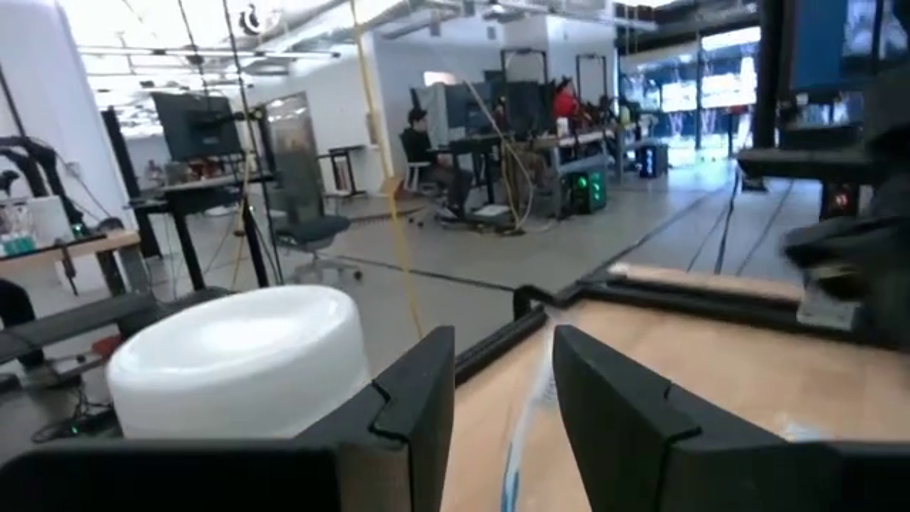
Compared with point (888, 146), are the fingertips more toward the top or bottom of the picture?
bottom
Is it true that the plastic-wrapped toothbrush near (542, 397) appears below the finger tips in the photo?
yes
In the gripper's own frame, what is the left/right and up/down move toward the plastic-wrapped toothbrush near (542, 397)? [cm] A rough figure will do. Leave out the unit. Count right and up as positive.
(+8, -25)
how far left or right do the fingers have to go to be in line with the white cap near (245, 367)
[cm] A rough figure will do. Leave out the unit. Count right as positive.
-9
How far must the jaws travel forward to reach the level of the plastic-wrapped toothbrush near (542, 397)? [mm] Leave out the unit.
315
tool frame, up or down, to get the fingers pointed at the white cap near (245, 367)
down
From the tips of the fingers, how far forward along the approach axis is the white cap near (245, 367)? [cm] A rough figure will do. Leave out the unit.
5
